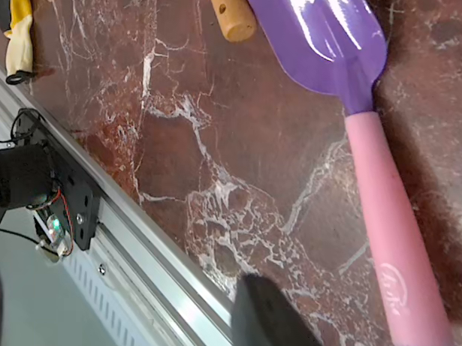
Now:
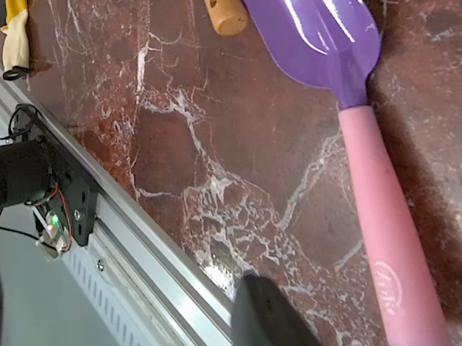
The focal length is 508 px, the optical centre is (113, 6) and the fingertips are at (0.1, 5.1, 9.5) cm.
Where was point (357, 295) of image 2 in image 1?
[361, 298]
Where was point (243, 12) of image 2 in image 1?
[252, 19]
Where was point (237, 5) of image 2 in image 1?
[245, 12]
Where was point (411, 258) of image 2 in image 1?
[415, 260]
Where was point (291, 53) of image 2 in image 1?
[299, 60]
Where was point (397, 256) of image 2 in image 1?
[402, 258]
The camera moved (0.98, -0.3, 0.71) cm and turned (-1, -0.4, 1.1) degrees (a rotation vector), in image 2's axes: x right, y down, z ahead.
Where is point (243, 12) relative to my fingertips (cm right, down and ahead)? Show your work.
Same point in image 1: (252, 19)
Lens distortion: small
Corrected for the turn = (252, 19) rotated by (1, 0.4, -1.1) degrees = (256, 7)
Parallax in x = 256 - 243 = 13 px
Pixels from centre = 256 - 113 = 143 px
Depth = (focal length · move right - pixels from centre · move ahead) / parallax = (508 · 0.98 - 143 · 0.71) / 13 = (497.84 - 101.53) / 13 = 396.31 / 13 = 30.5 cm
Right of the camera = (x - centre x) · depth / focal length = (243 - 113) · 30.5 / 508 = 7.8 cm
Down from the camera = (y - centre y) · depth / focal length = (12 - 6) · 30.5 / 508 = 0.4 cm
From the fingertips = (right, down, depth) - fingertips = (7.8, 0.4, 30.5) - (0.1, 5.1, 9.5) = (7.7, -4.7, 21.0) cm
Between the fingers? no
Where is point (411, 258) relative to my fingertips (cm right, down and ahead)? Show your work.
Same point in image 1: (415, 260)
Lens distortion: small
Corrected for the turn = (415, 260) rotated by (1, 0.4, -1.1) degrees = (422, 244)
Parallax in y = 244 - 258 = -14 px
Pixels from centre = 244 - 6 = 238 px
Depth = (focal length · move down - pixels from centre · move ahead) / parallax = (508 · (-0.3) - 238 · 0.71) / (-14) = (-152.4 - 168.98) / (-14) = -321.38 / (-14) = 23.0 cm
Right of the camera ≈ 13.6 cm
Down from the camera ≈ 10.6 cm
From the fingertips = (right, down, depth) - fingertips = (13.6, 10.6, 23.0) - (0.1, 5.1, 9.5) = (13.5, 5.5, 13.5) cm
Between the fingers? no
